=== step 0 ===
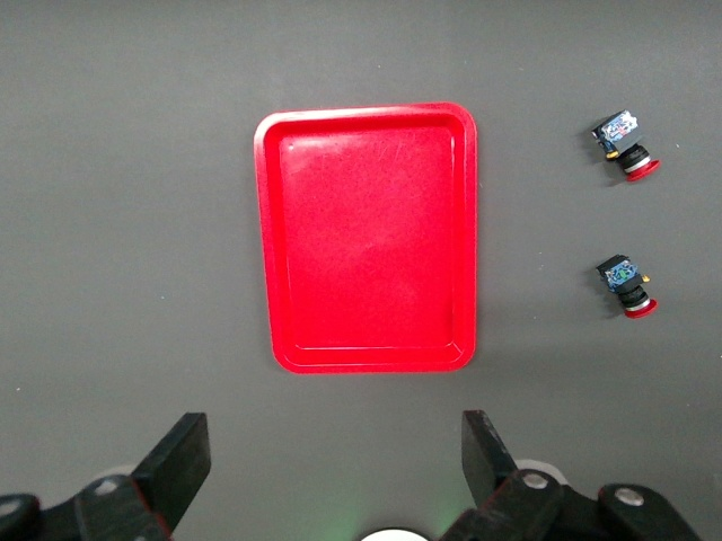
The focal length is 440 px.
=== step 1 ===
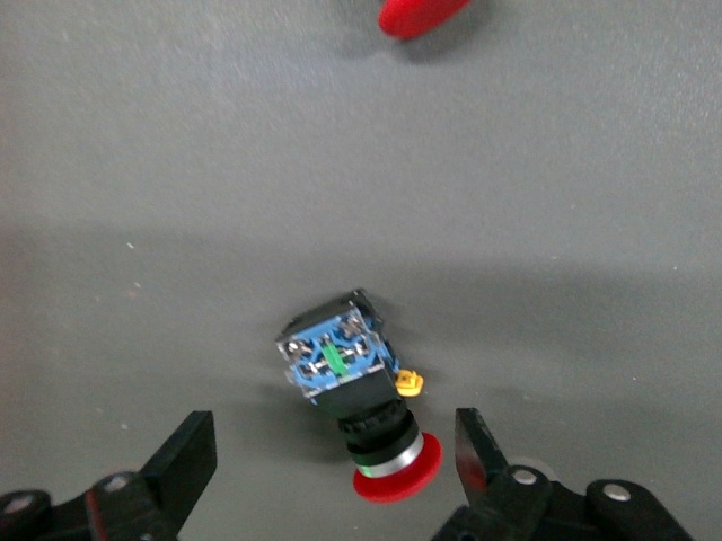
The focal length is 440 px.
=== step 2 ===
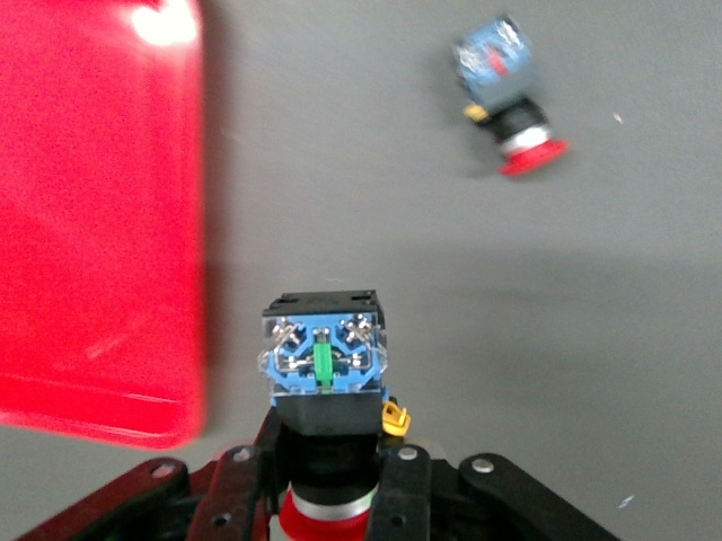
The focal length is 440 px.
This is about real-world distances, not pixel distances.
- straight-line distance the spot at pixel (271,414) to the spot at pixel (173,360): 22.6 cm
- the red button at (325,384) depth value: 12.6 cm
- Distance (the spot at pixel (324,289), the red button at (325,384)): 18.4 cm
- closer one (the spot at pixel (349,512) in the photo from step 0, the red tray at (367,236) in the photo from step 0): the red tray at (367,236) in the photo from step 0
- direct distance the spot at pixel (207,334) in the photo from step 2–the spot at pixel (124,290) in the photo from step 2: 6.9 cm
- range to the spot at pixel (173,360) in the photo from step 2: 33.6 cm
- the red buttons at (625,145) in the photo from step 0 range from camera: 50.2 cm
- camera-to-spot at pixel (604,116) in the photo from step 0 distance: 51.8 cm
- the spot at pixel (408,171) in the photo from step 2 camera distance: 27.8 cm
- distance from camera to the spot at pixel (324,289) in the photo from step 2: 30.7 cm
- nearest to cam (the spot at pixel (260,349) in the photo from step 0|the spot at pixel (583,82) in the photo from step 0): the spot at pixel (583,82) in the photo from step 0
